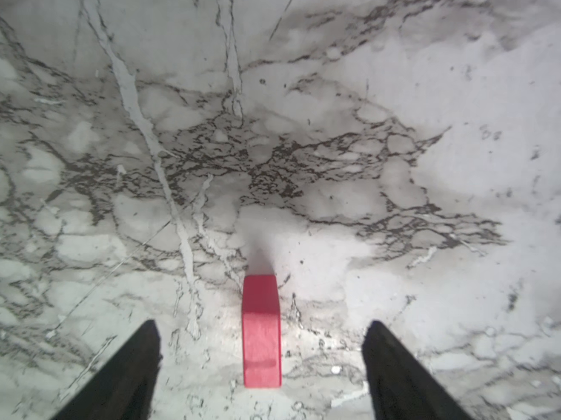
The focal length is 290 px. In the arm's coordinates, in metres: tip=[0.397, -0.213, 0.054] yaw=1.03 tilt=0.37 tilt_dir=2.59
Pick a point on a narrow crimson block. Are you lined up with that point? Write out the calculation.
Narrow crimson block: at (261, 330)
Going straight down, the gripper lands at: (258, 314)
Offset right in the picture ≈ 0.001 m
Offset up in the picture ≈ -0.006 m
Picture right, in the arm's axes = (cos(yaw), sin(yaw)) = (cos(1.03), sin(1.03)) = (0.515, 0.857)
Picture up, in the arm's axes = (-sin(yaw), cos(yaw)) = (-0.857, 0.515)
Move = offset right * picture right + offset up * picture up = 0.001 * (0.515, 0.857) + (-0.006) * (-0.857, 0.515) = (0.006, -0.002) m
New position = tip + move = (0.397, -0.213) + (0.006, -0.002) = (0.403, -0.215) m
Length of the move = sqrt(0.006^2 + (-0.002)^2) = 0.006 m
Lined up (within 0.02 m)? 0.006 < 0.02, so yes
